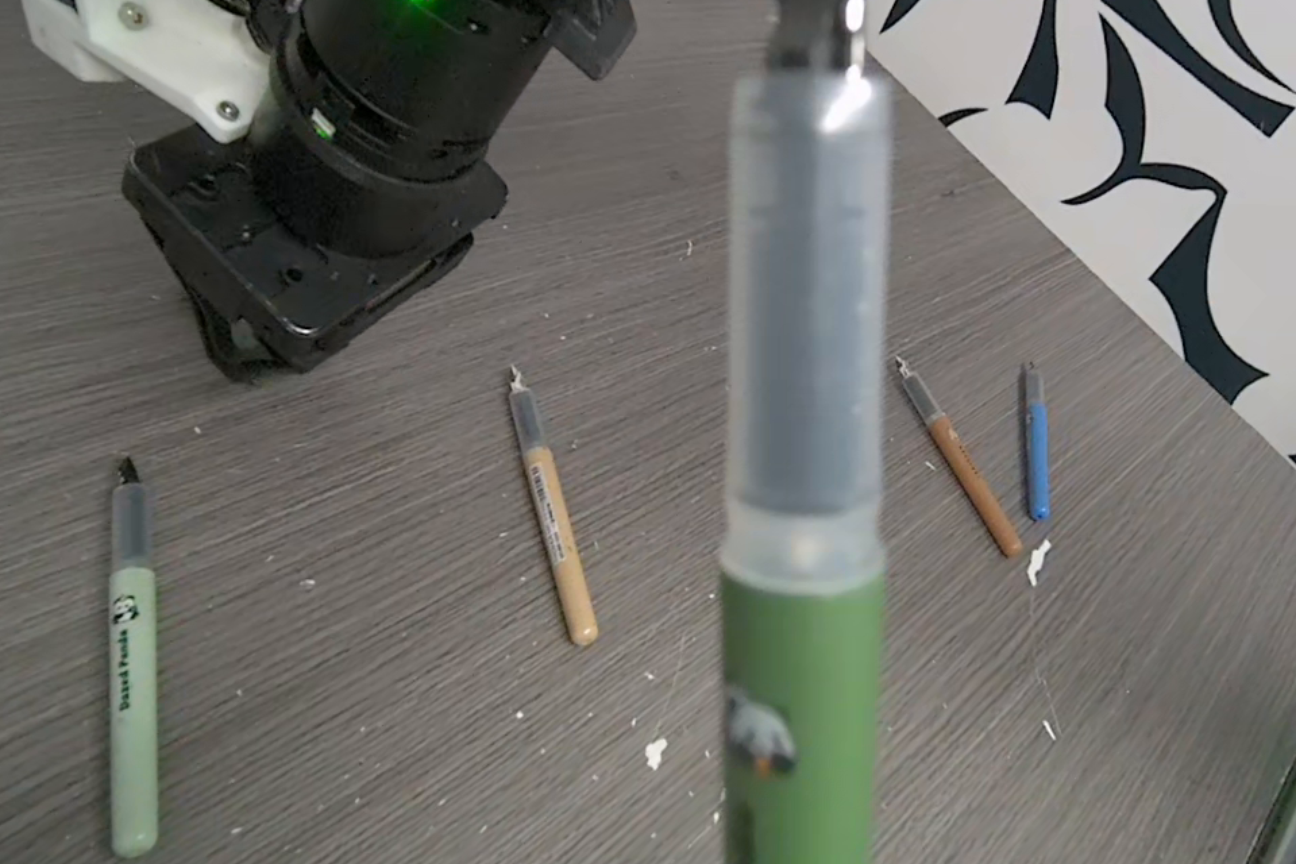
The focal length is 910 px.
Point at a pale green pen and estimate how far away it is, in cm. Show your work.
Location: (135, 682)
Opposite edges: (134, 466), (134, 856)
Size in pixels = 856 - 466 = 390 px
Physical size ≈ 11.8 cm
Depth = focal length × physical size / size in pixels = 910 × 11.8 / 390 = 27.5 cm
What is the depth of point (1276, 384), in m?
0.701
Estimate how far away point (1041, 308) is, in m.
0.632
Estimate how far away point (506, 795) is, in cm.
29.6
